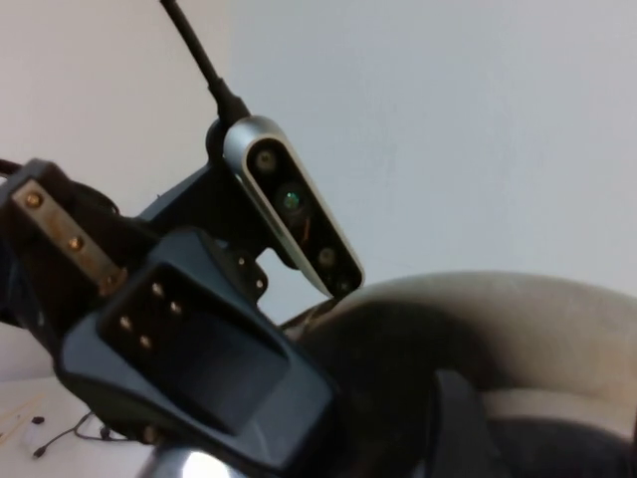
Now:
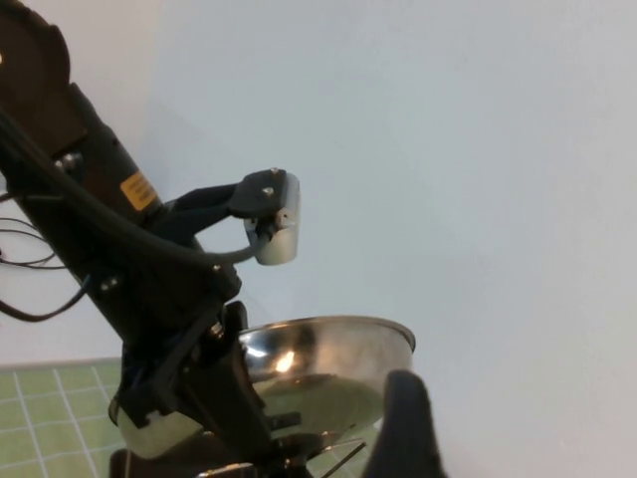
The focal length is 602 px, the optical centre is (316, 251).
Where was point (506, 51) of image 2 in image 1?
[546, 146]
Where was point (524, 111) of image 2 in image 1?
[580, 198]
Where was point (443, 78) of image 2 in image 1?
[492, 183]
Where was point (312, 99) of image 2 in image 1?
[373, 228]
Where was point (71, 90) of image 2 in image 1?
moved
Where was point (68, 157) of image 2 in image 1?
moved
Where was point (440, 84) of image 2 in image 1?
[491, 189]
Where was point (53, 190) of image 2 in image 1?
moved
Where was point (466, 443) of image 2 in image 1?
out of view
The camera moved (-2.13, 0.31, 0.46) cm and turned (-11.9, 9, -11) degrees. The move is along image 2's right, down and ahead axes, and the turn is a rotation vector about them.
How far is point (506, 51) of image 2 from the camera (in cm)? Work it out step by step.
In image 1: (546, 146)
Lens distortion: small
Corrected for the turn = (546, 146) rotated by (11.9, -9, 11) degrees = (479, 58)
Disparity in x = 479 - 506 = -27 px
Pixels from centre = 479 - 316 = 163 px
Depth = (focal length × move right - pixels from centre × move ahead) / disparity = (602 × (-2.13) - 163 × 0.46) / (-27) = (-1282.26 - 74.98) / (-27) = -1357.24 / (-27) = 50.3 cm
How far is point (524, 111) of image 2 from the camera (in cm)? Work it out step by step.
In image 1: (580, 198)
Lens distortion: small
Corrected for the turn = (580, 198) rotated by (11.9, -9, 11) degrees = (497, 117)
Disparity in x = 497 - 524 = -27 px
Pixels from centre = 497 - 316 = 181 px
Depth = (focal length × move right - pixels from centre × move ahead) / disparity = (602 × (-2.13) - 181 × 0.46) / (-27) = (-1282.26 - 83.26) / (-27) = -1365.52 / (-27) = 50.6 cm
